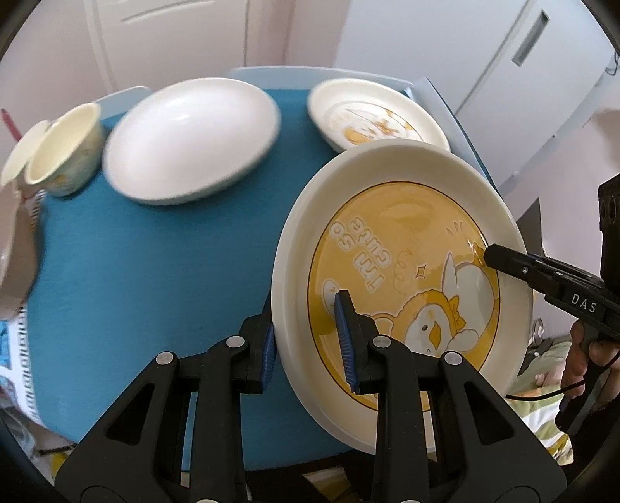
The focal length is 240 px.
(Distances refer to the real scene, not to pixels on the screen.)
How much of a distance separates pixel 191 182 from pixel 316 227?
14.1 cm

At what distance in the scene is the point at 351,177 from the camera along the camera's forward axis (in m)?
0.131

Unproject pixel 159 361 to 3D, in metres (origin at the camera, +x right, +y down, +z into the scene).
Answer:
(-0.050, 0.039, 0.061)

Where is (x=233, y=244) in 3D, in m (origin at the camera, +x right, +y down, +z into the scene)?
(-0.061, -0.001, 0.186)

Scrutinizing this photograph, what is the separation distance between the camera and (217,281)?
17.2cm

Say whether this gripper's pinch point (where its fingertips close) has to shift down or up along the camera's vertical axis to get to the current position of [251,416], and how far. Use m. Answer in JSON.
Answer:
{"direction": "down", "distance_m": 0.087}

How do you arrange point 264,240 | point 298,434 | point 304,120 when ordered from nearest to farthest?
point 298,434 < point 264,240 < point 304,120

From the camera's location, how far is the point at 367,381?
6.3 centimetres

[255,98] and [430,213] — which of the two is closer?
[430,213]

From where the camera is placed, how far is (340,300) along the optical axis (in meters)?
0.105

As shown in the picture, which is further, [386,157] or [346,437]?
[386,157]

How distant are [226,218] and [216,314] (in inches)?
3.21

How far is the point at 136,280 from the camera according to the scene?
6.13 inches

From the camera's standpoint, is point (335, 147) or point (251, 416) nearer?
point (251, 416)

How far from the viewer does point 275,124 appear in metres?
0.216

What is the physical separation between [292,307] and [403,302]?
74 mm

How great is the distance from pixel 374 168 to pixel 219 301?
14.1 cm

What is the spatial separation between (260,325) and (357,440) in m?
0.070

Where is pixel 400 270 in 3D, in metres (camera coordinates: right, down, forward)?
(0.057, 0.015, 0.142)

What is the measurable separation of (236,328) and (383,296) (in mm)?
104

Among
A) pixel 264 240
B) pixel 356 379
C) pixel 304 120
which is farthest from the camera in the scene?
pixel 304 120

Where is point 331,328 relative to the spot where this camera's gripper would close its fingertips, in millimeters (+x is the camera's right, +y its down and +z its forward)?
(12, 9, -9)

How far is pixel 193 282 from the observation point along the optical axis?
167 mm

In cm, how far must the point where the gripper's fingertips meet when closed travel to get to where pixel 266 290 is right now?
5.6

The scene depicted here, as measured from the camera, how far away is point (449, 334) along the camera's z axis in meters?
0.135

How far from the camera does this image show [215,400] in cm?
5.1

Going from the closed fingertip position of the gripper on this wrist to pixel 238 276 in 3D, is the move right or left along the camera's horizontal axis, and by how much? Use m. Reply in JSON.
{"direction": "left", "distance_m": 0.054}
